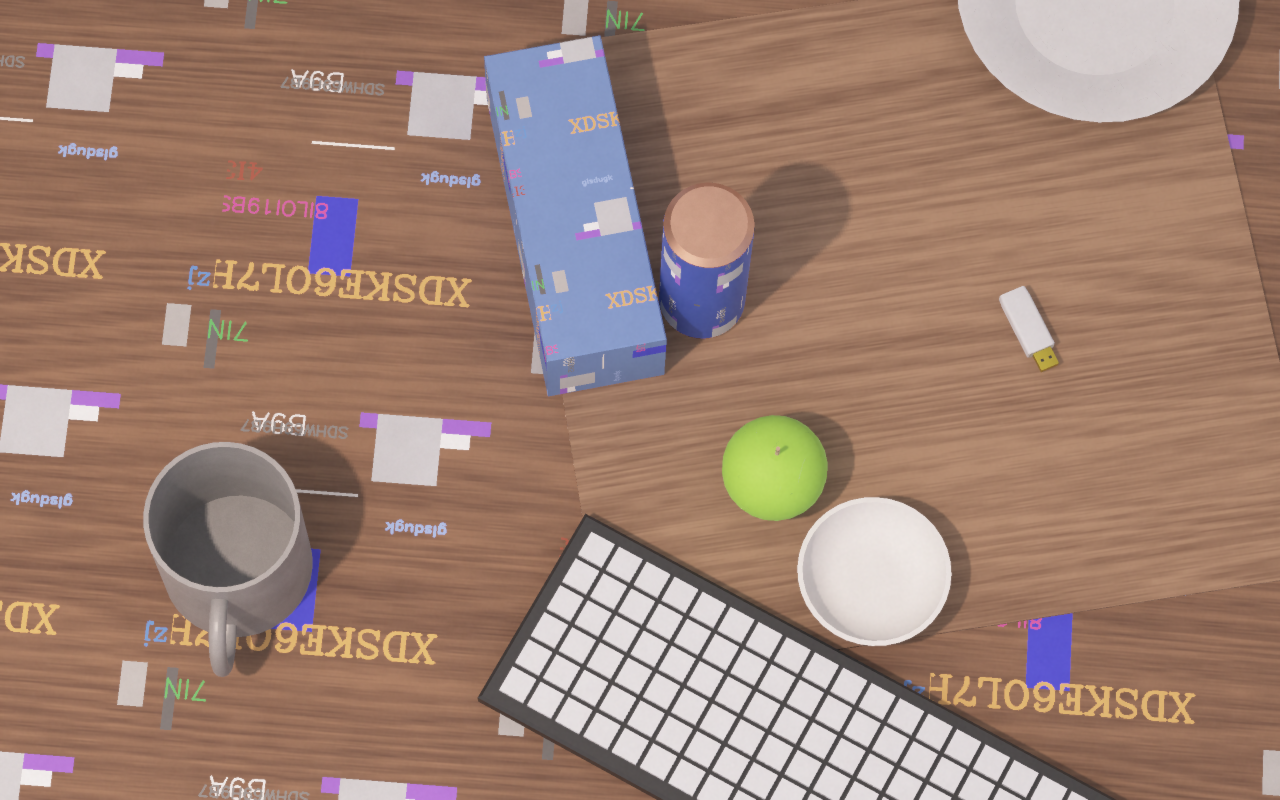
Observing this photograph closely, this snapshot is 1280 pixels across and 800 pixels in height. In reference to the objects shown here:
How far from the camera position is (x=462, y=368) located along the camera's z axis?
7.345 ft

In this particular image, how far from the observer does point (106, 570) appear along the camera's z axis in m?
2.195

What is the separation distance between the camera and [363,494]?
2.213m

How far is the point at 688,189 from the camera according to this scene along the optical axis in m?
2.134

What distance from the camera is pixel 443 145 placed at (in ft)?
7.495

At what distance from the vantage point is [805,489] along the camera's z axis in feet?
7.106

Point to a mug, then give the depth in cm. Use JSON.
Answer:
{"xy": [228, 543], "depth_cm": 219.7}

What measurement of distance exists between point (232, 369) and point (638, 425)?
9.88 inches

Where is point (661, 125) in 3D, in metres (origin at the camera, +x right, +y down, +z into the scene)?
(0.013, -0.172, 2.289)

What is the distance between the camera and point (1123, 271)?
226.3 cm

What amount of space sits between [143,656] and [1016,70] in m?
0.651

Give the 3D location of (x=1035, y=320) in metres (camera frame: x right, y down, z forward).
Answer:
(0.243, -0.049, 2.242)

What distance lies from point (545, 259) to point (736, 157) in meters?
0.165

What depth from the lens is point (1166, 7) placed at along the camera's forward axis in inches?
91.13

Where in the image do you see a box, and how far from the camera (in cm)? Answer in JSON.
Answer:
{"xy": [575, 216], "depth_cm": 219.6}

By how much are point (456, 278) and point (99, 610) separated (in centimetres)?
29.9
